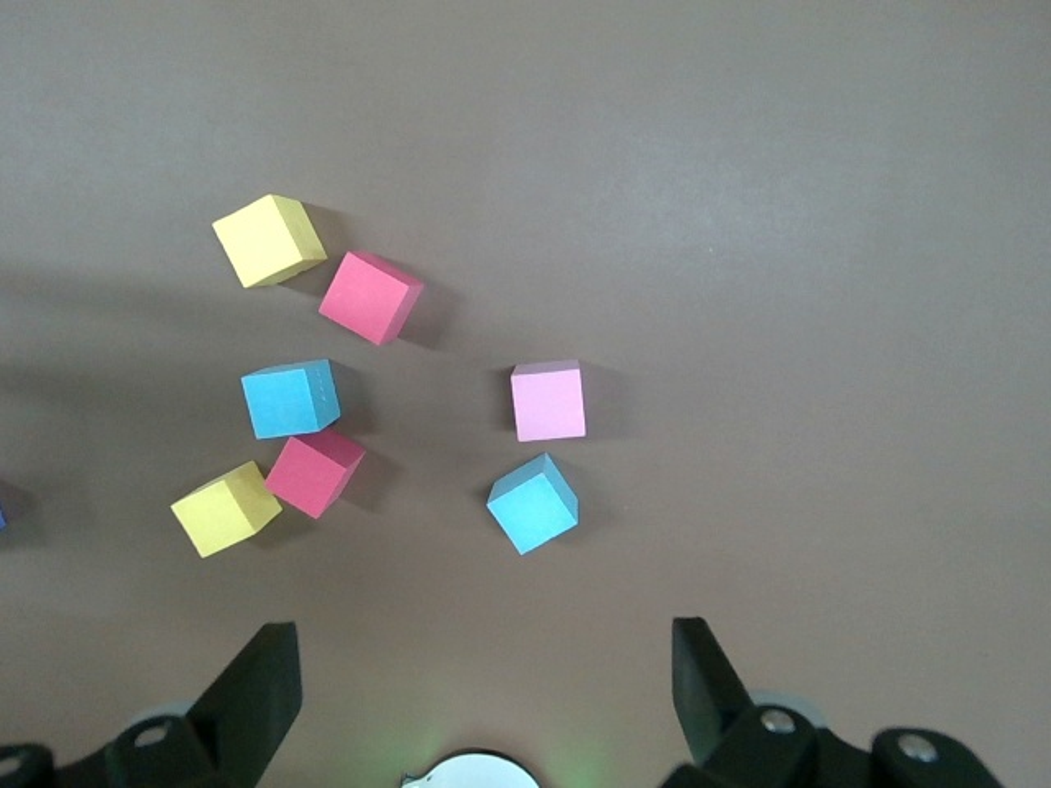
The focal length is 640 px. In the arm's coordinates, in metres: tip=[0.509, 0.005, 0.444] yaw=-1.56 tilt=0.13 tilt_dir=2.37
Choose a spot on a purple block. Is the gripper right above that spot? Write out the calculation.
Purple block: at (546, 389)
Where the gripper would land: (554, 370)
Error right in the image ≈ -0.007 m
Error up in the image ≈ -0.016 m
Image right, in the arm's axes = (cos(yaw), sin(yaw)) = (cos(-1.56), sin(-1.56)) = (0.011, -1.000)
Image up, in the arm's axes = (-sin(yaw), cos(yaw)) = (1.000, 0.011)
Move = error right * image right + error up * image up = -0.007 * (0.011, -1.000) + (-0.016) * (1.000, 0.011) = (-0.016, 0.007) m
Goal = tip + move = (0.509, 0.005) + (-0.016, 0.007) = (0.493, 0.012) m
Distance to move = sqrt((-0.016)^2 + 0.007^2) = 0.017 m
Lined up (within 0.02 m)? 0.017 < 0.02, so yes
